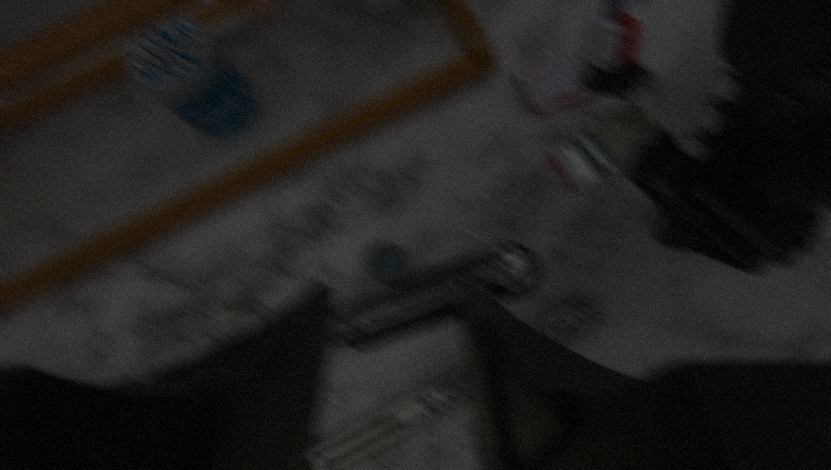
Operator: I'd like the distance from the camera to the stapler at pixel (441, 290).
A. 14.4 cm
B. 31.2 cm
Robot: B
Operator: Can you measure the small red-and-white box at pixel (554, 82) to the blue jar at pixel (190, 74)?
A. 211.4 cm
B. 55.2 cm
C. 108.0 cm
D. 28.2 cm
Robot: D
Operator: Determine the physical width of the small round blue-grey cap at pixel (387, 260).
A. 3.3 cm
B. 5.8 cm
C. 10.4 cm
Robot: A
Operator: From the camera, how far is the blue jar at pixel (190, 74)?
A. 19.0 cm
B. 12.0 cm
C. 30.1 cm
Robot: C
